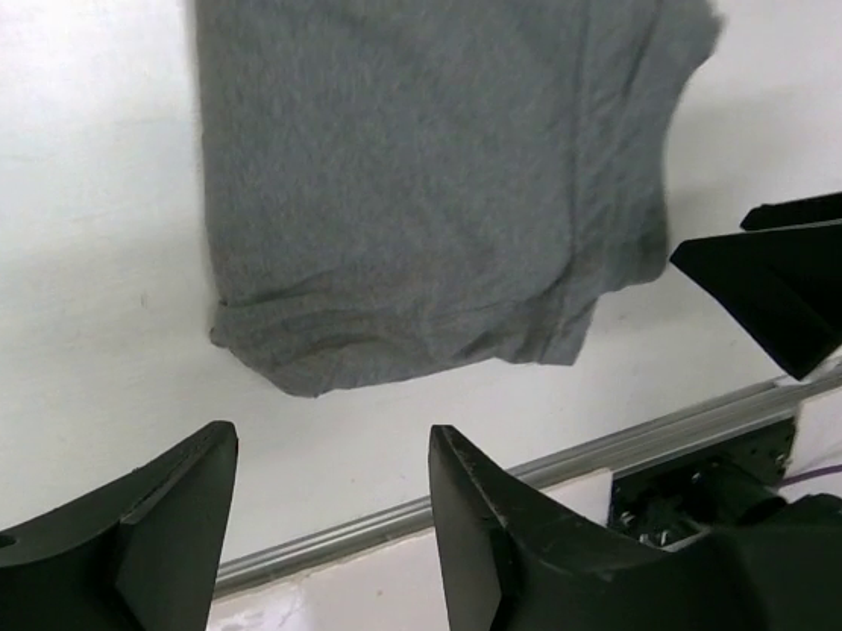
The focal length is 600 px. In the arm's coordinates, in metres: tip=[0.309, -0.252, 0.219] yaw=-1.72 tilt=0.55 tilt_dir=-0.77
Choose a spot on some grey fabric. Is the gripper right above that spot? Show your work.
Grey fabric: pixel (434, 170)
Where the gripper would land: (224, 258)
Offset right in the image ≈ 0.110 m
Offset up in the image ≈ 0.041 m
Image right, in the arm's axes = (cos(yaw), sin(yaw)) = (cos(-1.72), sin(-1.72)) = (-0.149, -0.989)
Image up, in the arm's axes = (-sin(yaw), cos(yaw)) = (0.989, -0.149)
Move = offset right × image right + offset up × image up = 0.110 × (-0.149, -0.989) + 0.041 × (0.989, -0.149) = (0.024, -0.115) m
Target = tip + move = (0.309, -0.252) + (0.024, -0.115) = (0.333, -0.367) m
Length of the move = √(0.024² + (-0.115)²) = 0.117 m
Lined up (within 0.02 m)? 0.117 ≥ 0.02, so no
